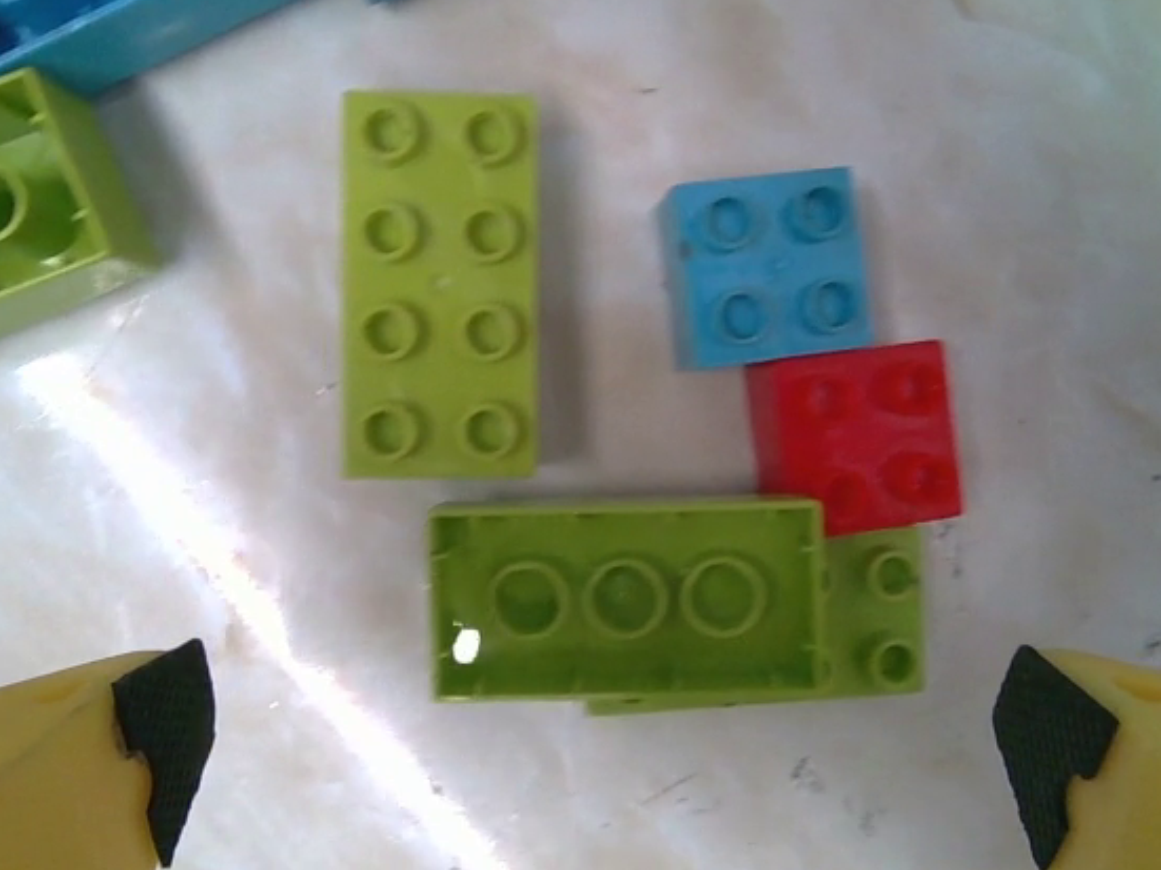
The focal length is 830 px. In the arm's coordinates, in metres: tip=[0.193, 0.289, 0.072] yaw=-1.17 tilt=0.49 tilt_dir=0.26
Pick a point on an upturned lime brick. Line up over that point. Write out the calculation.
Upturned lime brick: at (628, 599)
Going straight down, the gripper lands at: (580, 601)
Gap right in the picture ≈ 0.009 m
Gap up in the picture ≈ 0.000 m
Picture right, in the arm's axes = (cos(yaw), sin(yaw)) = (cos(-1.17), sin(-1.17)) = (0.390, -0.921)
Picture up, in the arm's axes = (-sin(yaw), cos(yaw)) = (0.921, 0.390)
Move = gap right · picture right + gap up · picture up = 0.009 · (0.390, -0.921) + 0.000 · (0.921, 0.390) = (0.004, -0.008) m
Goal = tip + move = (0.193, 0.289) + (0.004, -0.008) = (0.197, 0.281) m
Length of the move = √(0.004² + (-0.008)²) = 0.009 m
Lined up to begin with (within 0.02 m)? 0.009 < 0.02, so yes
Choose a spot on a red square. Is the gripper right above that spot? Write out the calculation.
Red square: at (856, 430)
Going straight down, the gripper lands at: (580, 601)
Gap right in the picture ≈ 0.048 m
Gap up in the picture ≈ 0.027 m
Picture right, in the arm's axes = (cos(yaw), sin(yaw)) = (cos(-1.17), sin(-1.17)) = (0.390, -0.921)
Picture up, in the arm's axes = (-sin(yaw), cos(yaw)) = (0.921, 0.390)
Move = gap right · picture right + gap up · picture up = 0.048 · (0.390, -0.921) + 0.027 · (0.921, 0.390) = (0.044, -0.034) m
Goal = tip + move = (0.193, 0.289) + (0.044, -0.034) = (0.237, 0.255) m
Length of the move = √(0.044² + (-0.034)²) = 0.056 m
Lined up (within 0.02 m)? 0.056 ≥ 0.02, so no
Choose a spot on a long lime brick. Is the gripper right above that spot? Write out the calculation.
Long lime brick: at (441, 283)
Going straight down, the gripper lands at: (580, 601)
Gap right in the picture ≈ -0.023 m
Gap up in the picture ≈ 0.052 m
Picture right, in the arm's axes = (cos(yaw), sin(yaw)) = (cos(-1.17), sin(-1.17)) = (0.390, -0.921)
Picture up, in the arm's axes = (-sin(yaw), cos(yaw)) = (0.921, 0.390)
Move = gap right · picture right + gap up · picture up = -0.023 · (0.390, -0.921) + 0.052 · (0.921, 0.390) = (0.039, 0.041) m
Goal = tip + move = (0.193, 0.289) + (0.039, 0.041) = (0.232, 0.330) m
Length of the move = √(0.039² + 0.041²) = 0.057 m
Lined up (within 0.02 m)? 0.057 ≥ 0.02, so no
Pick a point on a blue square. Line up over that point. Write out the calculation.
Blue square: at (770, 266)
Going straight down, the gripper lands at: (580, 601)
Gap right in the picture ≈ 0.033 m
Gap up in the picture ≈ 0.055 m
Picture right, in the arm's axes = (cos(yaw), sin(yaw)) = (cos(-1.17), sin(-1.17)) = (0.390, -0.921)
Picture up, in the arm's axes = (-sin(yaw), cos(yaw)) = (0.921, 0.390)
Move = gap right · picture right + gap up · picture up = 0.033 · (0.390, -0.921) + 0.055 · (0.921, 0.390) = (0.064, -0.009) m
Goal = tip + move = (0.193, 0.289) + (0.064, -0.009) = (0.257, 0.280) m
Length of the move = √(0.064² + (-0.009)²) = 0.065 m
Lined up to begin with (within 0.02 m)? 0.065 ≥ 0.02, so no
